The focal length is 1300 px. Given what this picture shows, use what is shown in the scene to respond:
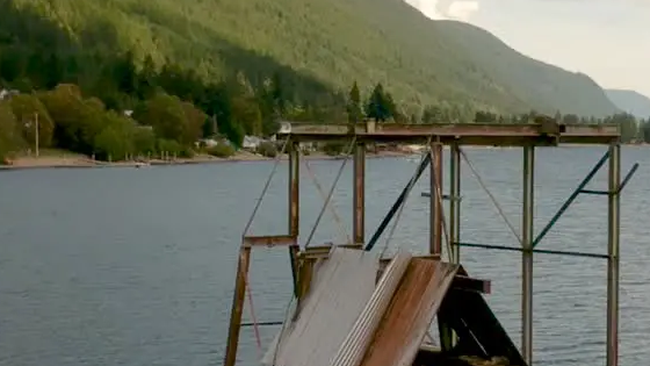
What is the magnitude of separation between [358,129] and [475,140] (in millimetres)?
2601

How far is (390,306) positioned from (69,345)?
48.5m

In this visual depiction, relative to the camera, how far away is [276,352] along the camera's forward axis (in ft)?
93.2

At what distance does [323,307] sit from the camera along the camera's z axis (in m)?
27.9

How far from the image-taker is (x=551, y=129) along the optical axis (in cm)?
2800

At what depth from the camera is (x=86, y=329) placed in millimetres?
77064

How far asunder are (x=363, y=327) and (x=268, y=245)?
4.93 meters

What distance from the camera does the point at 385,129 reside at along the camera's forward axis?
29.1m

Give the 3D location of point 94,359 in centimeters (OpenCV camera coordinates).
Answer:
(-1175, 906, 6771)

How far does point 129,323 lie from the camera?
259ft

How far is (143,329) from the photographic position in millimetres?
76707

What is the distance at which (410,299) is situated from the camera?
1012 inches

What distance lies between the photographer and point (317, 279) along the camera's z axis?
28761 mm

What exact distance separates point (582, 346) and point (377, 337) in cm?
4356

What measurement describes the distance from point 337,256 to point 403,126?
130 inches

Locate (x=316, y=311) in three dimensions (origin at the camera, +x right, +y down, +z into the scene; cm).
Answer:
(-18, 278, 2803)

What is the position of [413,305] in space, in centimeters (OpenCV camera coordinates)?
(175, 241, 2551)

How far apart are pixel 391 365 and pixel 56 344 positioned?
164ft
